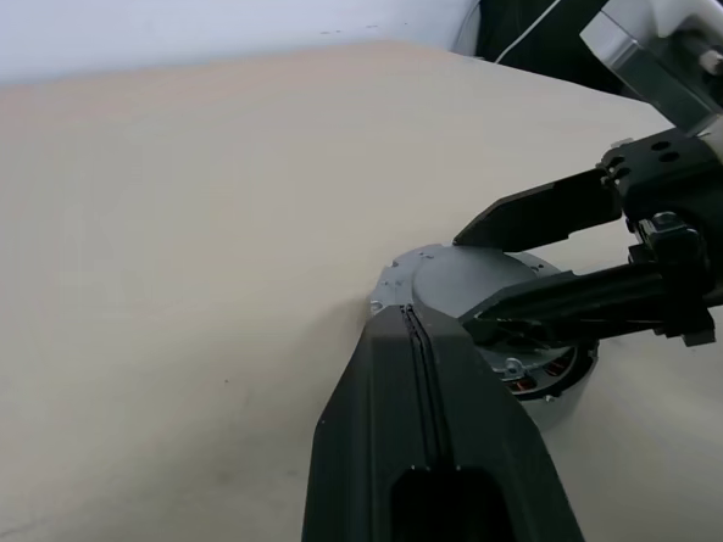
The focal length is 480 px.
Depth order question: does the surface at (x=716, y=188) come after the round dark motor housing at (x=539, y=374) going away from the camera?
No.

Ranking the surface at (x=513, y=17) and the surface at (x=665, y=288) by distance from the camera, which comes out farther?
Of the two, the surface at (x=513, y=17) and the surface at (x=665, y=288), the farther is the surface at (x=513, y=17).

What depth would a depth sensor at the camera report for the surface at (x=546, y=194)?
The surface at (x=546, y=194) lies at roughly 0.204 m from the camera.

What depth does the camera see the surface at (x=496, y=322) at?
From the viewpoint of this photo, the surface at (x=496, y=322) is 0.167 m away.

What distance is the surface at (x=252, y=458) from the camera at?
The estimated depth of the surface at (x=252, y=458) from the camera is 0.168 m.

